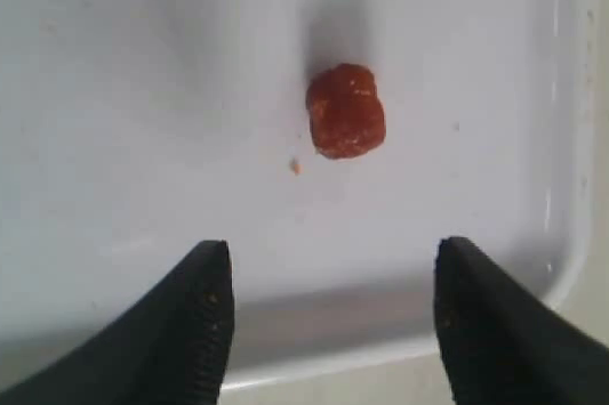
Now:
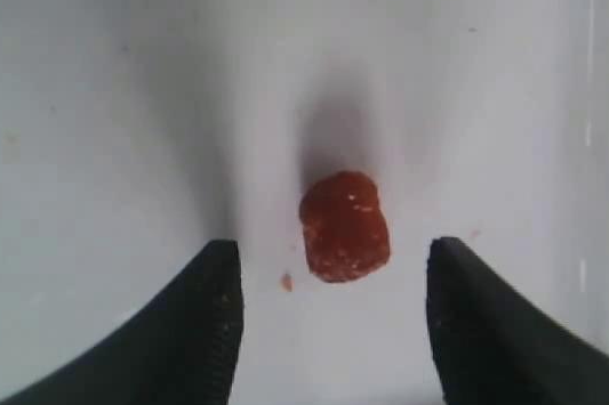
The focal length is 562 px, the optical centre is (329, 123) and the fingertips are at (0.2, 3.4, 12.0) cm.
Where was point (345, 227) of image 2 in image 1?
[347, 108]
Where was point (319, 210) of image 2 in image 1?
[325, 93]
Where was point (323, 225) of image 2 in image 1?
[329, 105]
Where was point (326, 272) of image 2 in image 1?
[331, 146]
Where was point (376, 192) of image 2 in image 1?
[373, 79]
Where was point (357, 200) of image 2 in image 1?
[357, 85]
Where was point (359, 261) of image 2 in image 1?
[360, 138]
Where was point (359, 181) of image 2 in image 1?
[358, 71]
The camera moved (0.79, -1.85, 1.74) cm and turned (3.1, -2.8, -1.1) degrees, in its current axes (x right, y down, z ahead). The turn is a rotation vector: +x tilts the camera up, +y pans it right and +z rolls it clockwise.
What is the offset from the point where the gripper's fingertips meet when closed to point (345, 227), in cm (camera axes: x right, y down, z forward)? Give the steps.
Match in image 1: (347, 108)
Lens distortion: small
Corrected for the turn = (347, 108) rotated by (-3.1, 2.8, 1.1) degrees = (375, 139)
Disparity in y = 139 - 227 = -88 px
Pixels from centre = 139 - 123 = 16 px
Depth = (focal length * move down - pixels from centre * move ahead) / disparity = (562 * (-1.85) - 16 * 1.74) / (-88) = (-1039.7 - 27.84) / (-88) = -1067.54 / (-88) = 12.1 cm
Right of the camera = (x - centre x) * depth / focal length = (345 - 329) * 12.1 / 562 = 0.3 cm
Down from the camera = (y - centre y) * depth / focal length = (227 - 123) * 12.1 / 562 = 2.2 cm
From the fingertips = (right, down, depth) - fingertips = (0.3, 2.2, 12.1) - (0.2, 3.4, 12.0) = (0.1, -1.2, 0.1) cm
Is that point where the fingertips would close? maybe
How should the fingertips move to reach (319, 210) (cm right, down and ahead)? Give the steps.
Match in image 1: (325, 93)
Lens distortion: small
Corrected for the turn = (325, 93) rotated by (-3.1, 2.8, 1.1) degrees = (353, 124)
Disparity in y = 124 - 210 = -86 px
Pixels from centre = 124 - 123 = 1 px
Depth = (focal length * move down - pixels from centre * move ahead) / disparity = (562 * (-1.85) - 1 * 1.74) / (-86) = (-1039.7 - 1.74) / (-86) = -1041.44 / (-86) = 12.1 cm
Right of the camera = (x - centre x) * depth / focal length = (319 - 329) * 12.1 / 562 = -0.2 cm
Down from the camera = (y - centre y) * depth / focal length = (210 - 123) * 12.1 / 562 = 1.9 cm
From the fingertips = (right, down, depth) - fingertips = (-0.2, 1.9, 12.1) - (0.2, 3.4, 12.0) = (-0.4, -1.5, 0.1) cm
Is that point where the fingertips would close? maybe
